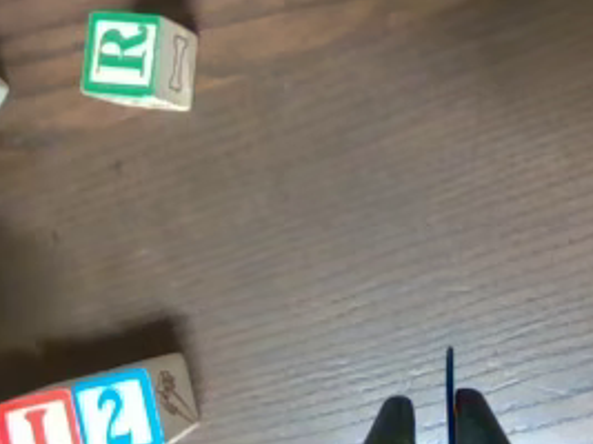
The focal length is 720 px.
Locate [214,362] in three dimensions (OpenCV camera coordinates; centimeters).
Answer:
(-3.0, 5.4, 28.9)

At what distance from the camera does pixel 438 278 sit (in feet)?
0.869

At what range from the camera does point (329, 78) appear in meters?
0.276

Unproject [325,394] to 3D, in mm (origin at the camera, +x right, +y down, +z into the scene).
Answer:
(12, 65, 277)

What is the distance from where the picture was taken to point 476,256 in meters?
0.261

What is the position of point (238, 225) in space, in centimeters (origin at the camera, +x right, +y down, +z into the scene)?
(-2.1, 0.1, 28.6)

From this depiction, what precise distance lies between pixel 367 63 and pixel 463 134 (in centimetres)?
4.6

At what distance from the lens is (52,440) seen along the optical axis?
0.274 m

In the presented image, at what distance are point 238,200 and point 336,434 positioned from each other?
96mm

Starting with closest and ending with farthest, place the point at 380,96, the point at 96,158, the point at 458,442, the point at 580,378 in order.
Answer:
the point at 458,442 → the point at 580,378 → the point at 380,96 → the point at 96,158

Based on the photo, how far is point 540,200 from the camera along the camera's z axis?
0.254m

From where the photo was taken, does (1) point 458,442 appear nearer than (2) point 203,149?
Yes

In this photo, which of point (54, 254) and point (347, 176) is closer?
point (347, 176)

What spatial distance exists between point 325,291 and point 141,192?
0.274 ft

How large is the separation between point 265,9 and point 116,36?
0.056 m

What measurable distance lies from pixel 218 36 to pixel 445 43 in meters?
0.089

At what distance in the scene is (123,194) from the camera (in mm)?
300

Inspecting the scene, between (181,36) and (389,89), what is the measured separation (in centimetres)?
8.0

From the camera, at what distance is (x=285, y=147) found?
28.1cm

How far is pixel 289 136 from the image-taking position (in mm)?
281

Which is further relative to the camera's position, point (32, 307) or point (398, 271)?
point (32, 307)

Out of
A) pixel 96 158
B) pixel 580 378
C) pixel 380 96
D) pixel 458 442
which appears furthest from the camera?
pixel 96 158

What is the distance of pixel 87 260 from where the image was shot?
304 mm
